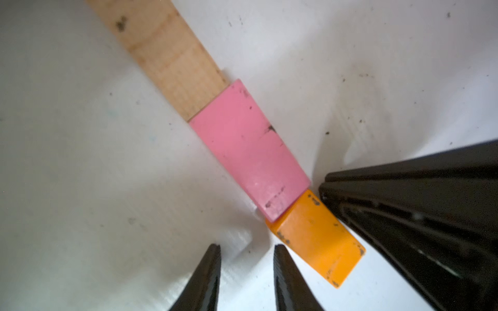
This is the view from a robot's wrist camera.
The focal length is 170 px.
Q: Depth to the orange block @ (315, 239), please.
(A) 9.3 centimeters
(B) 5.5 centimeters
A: (A) 9.3 centimeters
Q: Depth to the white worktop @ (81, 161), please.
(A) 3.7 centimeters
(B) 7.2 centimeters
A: (B) 7.2 centimeters
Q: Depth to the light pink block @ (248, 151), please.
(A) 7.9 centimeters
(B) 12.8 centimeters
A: (A) 7.9 centimeters
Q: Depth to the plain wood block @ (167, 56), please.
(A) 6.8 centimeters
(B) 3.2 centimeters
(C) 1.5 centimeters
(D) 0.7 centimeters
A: (A) 6.8 centimeters
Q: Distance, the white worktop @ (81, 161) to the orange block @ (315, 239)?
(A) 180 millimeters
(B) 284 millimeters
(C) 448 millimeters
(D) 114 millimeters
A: (D) 114 millimeters
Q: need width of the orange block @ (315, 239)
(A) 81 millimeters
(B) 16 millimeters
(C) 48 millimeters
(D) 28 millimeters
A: (D) 28 millimeters
